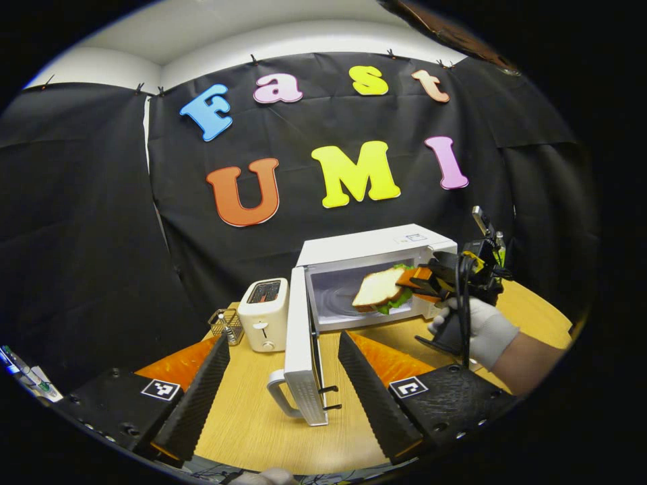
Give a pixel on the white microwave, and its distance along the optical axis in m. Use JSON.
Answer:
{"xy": [375, 250], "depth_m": 0.513}

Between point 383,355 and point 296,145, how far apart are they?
0.89 metres

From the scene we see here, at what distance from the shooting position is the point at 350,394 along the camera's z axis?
0.32 metres

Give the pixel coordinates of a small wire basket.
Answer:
(226, 325)

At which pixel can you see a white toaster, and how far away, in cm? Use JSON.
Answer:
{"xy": [263, 314], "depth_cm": 45.2}

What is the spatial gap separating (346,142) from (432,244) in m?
0.61

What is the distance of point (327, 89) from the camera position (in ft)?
2.49

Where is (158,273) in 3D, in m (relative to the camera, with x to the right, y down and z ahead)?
(-0.644, 0.139, 0.661)

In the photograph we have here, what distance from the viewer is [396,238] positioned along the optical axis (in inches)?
23.45

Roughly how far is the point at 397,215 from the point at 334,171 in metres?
0.34

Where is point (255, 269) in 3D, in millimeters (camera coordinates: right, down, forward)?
(-272, 123, 833)

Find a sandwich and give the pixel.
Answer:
(381,291)

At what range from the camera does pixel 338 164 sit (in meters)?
0.84

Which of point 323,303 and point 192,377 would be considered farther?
point 323,303

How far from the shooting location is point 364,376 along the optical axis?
0.301 feet

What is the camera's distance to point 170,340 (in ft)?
2.12

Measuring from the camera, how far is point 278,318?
1.519ft

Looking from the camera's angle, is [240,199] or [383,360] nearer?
[383,360]

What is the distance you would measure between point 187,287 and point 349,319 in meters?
0.71

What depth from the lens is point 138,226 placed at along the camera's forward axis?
0.59 metres

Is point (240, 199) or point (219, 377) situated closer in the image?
point (219, 377)
